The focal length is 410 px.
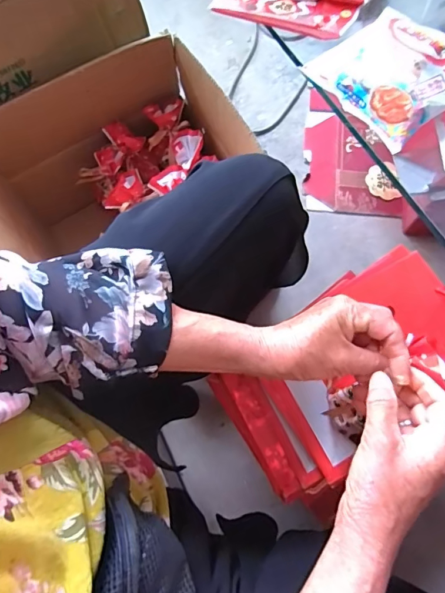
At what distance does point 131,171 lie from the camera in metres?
0.721

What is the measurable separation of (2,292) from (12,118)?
1.554 ft

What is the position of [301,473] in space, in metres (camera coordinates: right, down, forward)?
(0.099, 0.218, 0.532)

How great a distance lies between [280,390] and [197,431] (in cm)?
25.7

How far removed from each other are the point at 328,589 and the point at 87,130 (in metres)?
0.721

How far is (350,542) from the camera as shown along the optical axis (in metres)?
0.289

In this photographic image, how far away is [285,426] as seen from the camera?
55.7 centimetres

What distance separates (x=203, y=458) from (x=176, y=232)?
52.7cm

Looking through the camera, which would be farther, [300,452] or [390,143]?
[300,452]

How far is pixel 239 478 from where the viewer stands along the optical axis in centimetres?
73.6

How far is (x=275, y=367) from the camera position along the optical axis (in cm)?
33.0

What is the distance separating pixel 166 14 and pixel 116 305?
106.9 centimetres

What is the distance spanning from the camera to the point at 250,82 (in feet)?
3.154

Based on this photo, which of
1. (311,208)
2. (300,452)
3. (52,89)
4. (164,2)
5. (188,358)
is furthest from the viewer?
(164,2)

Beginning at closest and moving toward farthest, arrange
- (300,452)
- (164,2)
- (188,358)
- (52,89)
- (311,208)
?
(188,358) < (300,452) < (52,89) < (311,208) < (164,2)

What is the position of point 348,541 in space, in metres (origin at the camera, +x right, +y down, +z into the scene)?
(0.085, 0.163, 0.290)

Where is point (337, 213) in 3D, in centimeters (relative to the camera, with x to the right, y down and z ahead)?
(24.4, -17.7, 85.7)

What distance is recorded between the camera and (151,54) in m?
0.625

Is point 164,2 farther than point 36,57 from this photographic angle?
Yes

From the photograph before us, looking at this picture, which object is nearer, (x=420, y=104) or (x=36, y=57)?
(x=420, y=104)

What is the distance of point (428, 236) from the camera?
0.803m

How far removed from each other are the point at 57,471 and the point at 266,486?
0.497m

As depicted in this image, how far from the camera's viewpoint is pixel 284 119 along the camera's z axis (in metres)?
0.929
